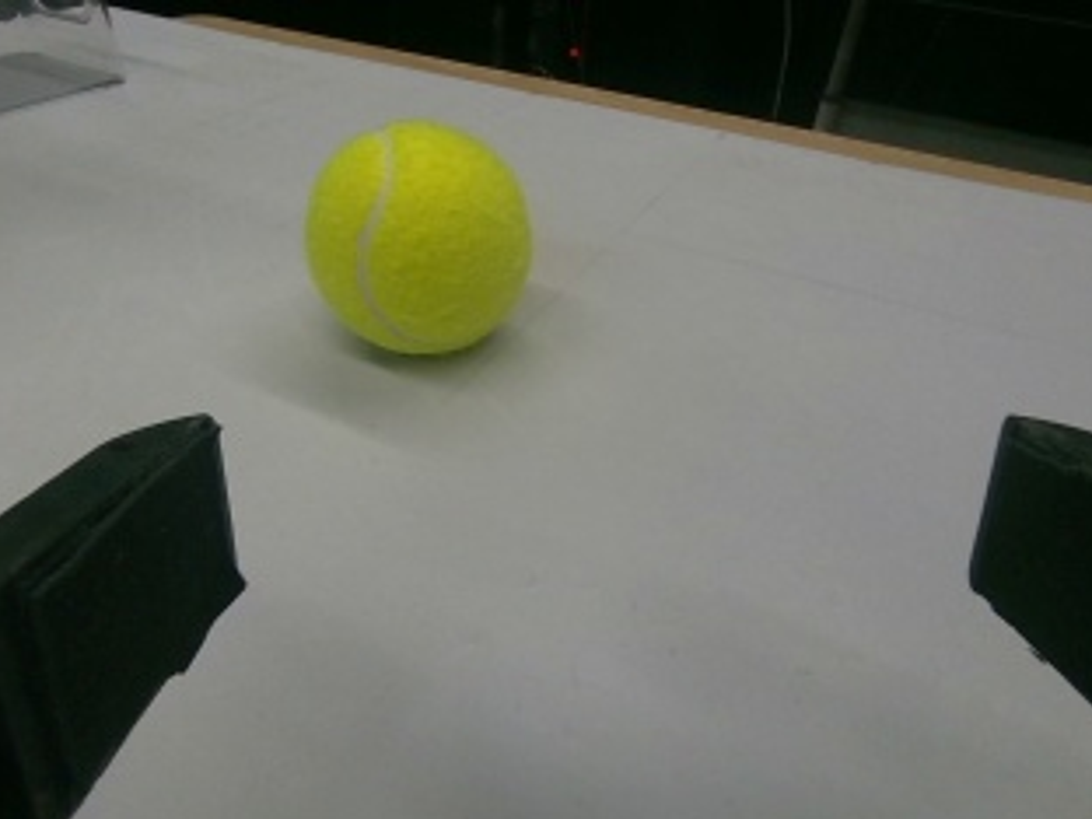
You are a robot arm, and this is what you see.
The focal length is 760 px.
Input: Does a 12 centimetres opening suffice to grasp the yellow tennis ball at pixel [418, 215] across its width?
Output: Yes
